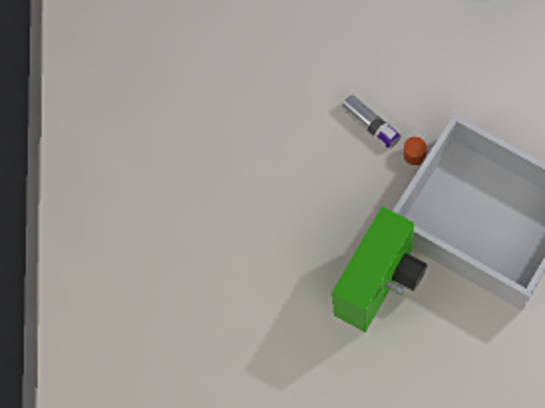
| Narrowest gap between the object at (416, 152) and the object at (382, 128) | 8 mm |
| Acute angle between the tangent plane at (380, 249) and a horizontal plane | 0° |
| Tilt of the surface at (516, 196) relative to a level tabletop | 0° |
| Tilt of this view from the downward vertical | 21° |
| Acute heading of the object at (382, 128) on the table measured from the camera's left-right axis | 45° |
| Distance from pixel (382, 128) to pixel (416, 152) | 33 mm |
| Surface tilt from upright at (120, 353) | 90° |
